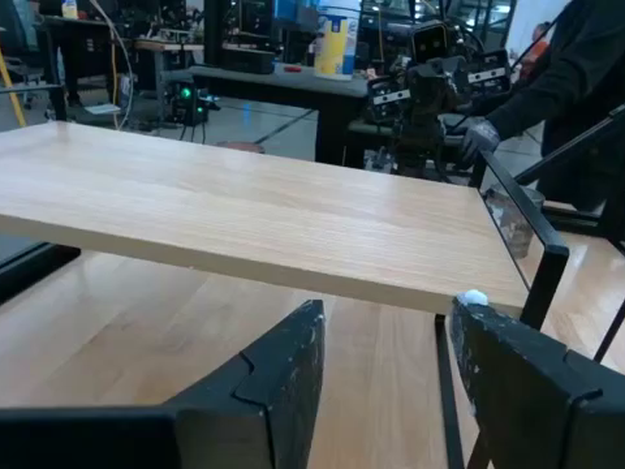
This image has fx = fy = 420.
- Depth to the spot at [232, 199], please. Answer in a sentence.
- The camera sees the spot at [232, 199] at a depth of 27.7 centimetres.
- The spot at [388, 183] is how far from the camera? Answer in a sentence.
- Looking through the camera, the spot at [388, 183] is about 34.4 centimetres away.
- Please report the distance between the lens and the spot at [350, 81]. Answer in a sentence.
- From the look of it, the spot at [350, 81] is 114.5 centimetres from the camera.
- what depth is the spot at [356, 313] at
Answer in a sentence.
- The depth of the spot at [356, 313] is 42.5 centimetres.
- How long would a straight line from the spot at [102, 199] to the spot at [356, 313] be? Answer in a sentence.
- The distance of the spot at [102, 199] from the spot at [356, 313] is about 25.8 centimetres.
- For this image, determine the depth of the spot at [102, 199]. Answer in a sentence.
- Measured from the camera, the spot at [102, 199] is 25.6 centimetres away.
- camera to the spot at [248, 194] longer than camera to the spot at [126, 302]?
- No.
